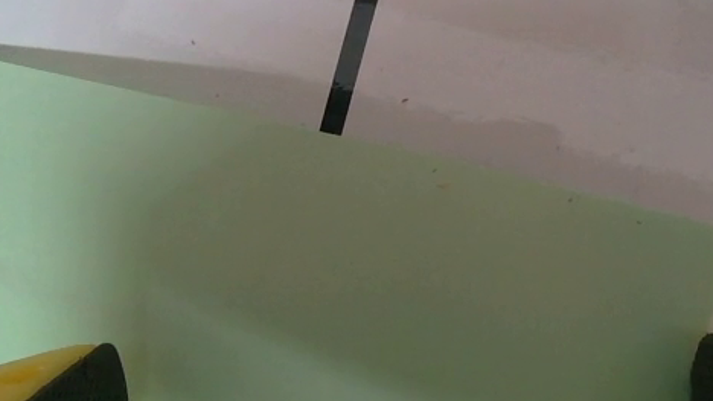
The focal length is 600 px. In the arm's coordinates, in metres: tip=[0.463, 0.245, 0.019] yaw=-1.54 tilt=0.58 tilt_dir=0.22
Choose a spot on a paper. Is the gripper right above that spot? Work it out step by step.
Paper: at (354, 325)
Where the gripper would land: (410, 365)
Offset right in the image ≈ -0.010 m
Offset up in the image ≈ 0.006 m
Image right, in the arm's axes = (cos(yaw), sin(yaw)) = (cos(-1.54), sin(-1.54)) = (0.031, -1.000)
Image up, in the arm's axes = (-sin(yaw), cos(yaw)) = (1.000, 0.031)
Move = offset right * image right + offset up * image up = -0.010 * (0.031, -1.000) + 0.006 * (1.000, 0.031) = (0.006, 0.010) m
Goal = tip + move = (0.463, 0.245) + (0.006, 0.010) = (0.469, 0.255) m
Length of the move = sqrt(0.006^2 + 0.010^2) = 0.012 m
Lined up (within 0.02 m)? 0.012 < 0.02, so yes
